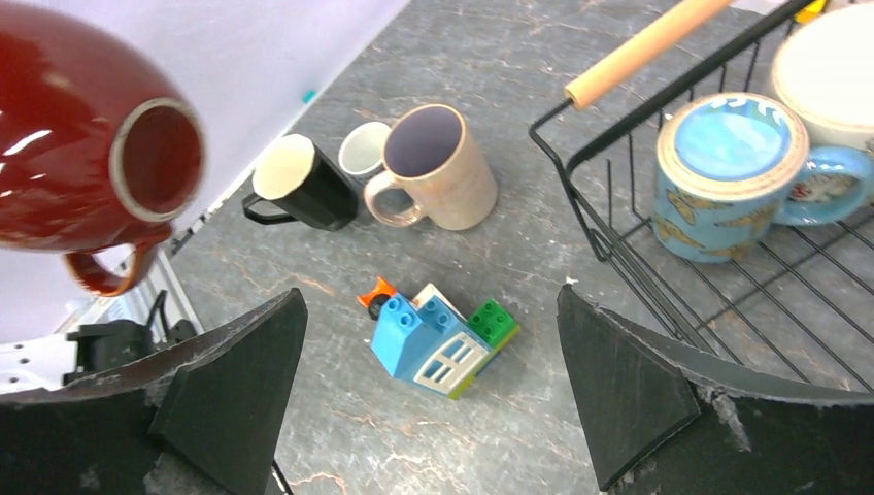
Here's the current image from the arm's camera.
1. With the red mug at (x=101, y=155) as reference, answer right or left: where is the pink-beige mug at (x=438, y=174) in the image?
Right
2. Moving the red mug at (x=101, y=155) so it sits at the pink-beige mug at (x=438, y=174): farther from the camera, or closer to the camera?
Farther
